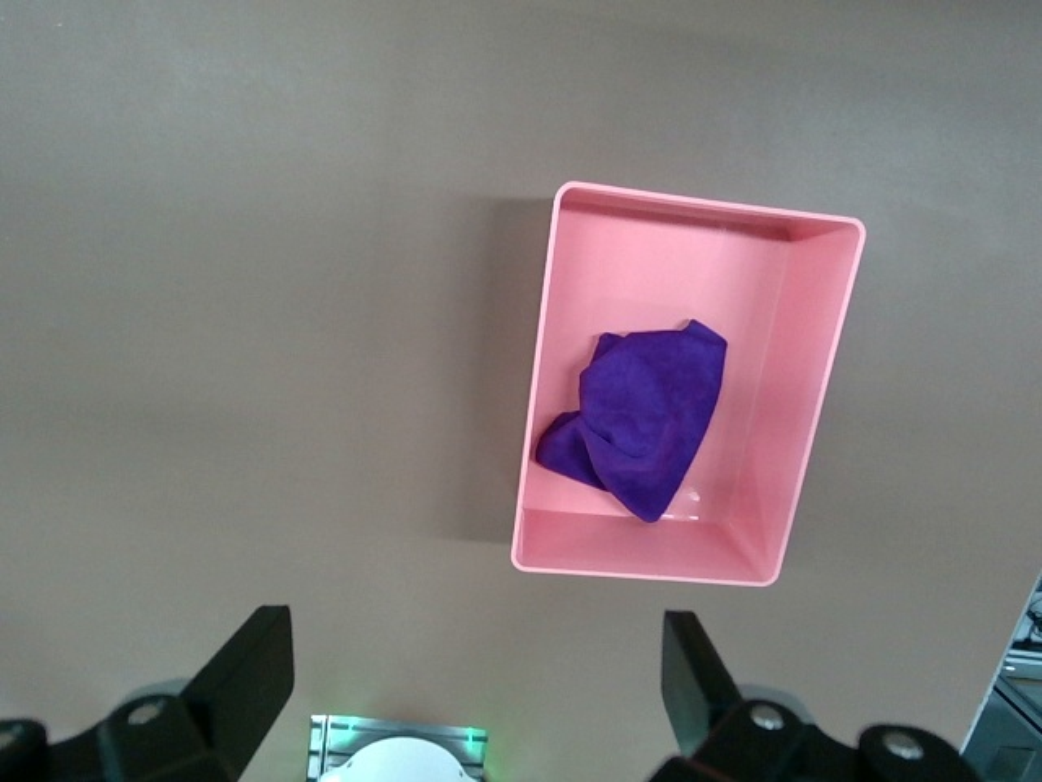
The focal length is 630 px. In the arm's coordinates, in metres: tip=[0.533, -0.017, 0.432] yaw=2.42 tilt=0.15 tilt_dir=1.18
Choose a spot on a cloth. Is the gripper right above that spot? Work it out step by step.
Cloth: at (648, 386)
Going straight down, the gripper lands at: (484, 339)
Gap right in the image ≈ 0.144 m
Gap up in the image ≈ -0.040 m
Image right, in the arm's axes = (cos(yaw), sin(yaw)) = (cos(2.42), sin(2.42)) = (-0.751, 0.661)
Image up, in the arm's axes = (-sin(yaw), cos(yaw)) = (-0.661, -0.751)
Move = gap right · image right + gap up · image up = 0.144 · (-0.751, 0.661) + (-0.040) · (-0.661, -0.751) = (-0.082, 0.125) m
New position = tip + move = (0.533, -0.017) + (-0.082, 0.125) = (0.451, 0.108) m
Distance to move = √((-0.082)² + 0.125²) = 0.149 m
Lined up (within 0.02 m)? 0.149 ≥ 0.02, so no
